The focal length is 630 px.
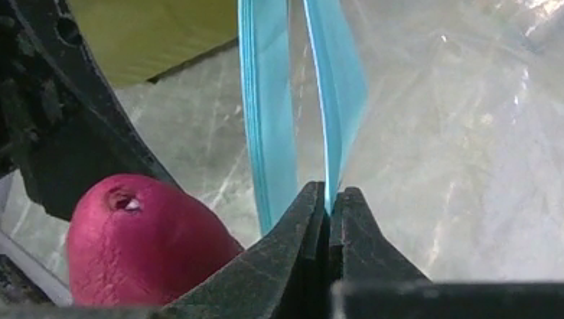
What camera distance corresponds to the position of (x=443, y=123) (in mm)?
364

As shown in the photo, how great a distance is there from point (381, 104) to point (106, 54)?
193mm

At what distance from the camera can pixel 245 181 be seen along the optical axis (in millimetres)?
474

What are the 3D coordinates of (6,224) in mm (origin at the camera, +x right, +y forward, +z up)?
(-292, 714, -68)

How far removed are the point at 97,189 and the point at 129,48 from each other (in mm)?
324

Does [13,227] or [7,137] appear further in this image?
[13,227]

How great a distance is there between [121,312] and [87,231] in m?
0.094

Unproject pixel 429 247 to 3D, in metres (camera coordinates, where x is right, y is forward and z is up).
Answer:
(0.087, 0.364, -0.051)

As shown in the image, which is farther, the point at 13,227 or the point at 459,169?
the point at 13,227

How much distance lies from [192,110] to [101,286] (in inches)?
15.88

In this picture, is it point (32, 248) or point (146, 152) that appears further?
point (32, 248)

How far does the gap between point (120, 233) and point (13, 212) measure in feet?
2.089

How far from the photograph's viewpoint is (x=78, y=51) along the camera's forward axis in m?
0.189

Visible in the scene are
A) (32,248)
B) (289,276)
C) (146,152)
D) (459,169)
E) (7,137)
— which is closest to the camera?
(289,276)

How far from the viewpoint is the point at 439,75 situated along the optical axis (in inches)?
14.39

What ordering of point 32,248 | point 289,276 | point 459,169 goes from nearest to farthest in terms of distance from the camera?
point 289,276 → point 459,169 → point 32,248

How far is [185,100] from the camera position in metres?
0.530

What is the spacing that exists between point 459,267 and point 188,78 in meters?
0.285

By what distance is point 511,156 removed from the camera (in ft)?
1.088

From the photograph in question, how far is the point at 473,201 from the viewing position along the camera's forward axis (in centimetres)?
34.6

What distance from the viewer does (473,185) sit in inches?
13.67

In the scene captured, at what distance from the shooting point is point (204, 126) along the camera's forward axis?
0.511m

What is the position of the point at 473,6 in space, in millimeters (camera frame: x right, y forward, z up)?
(108, 339, 86)
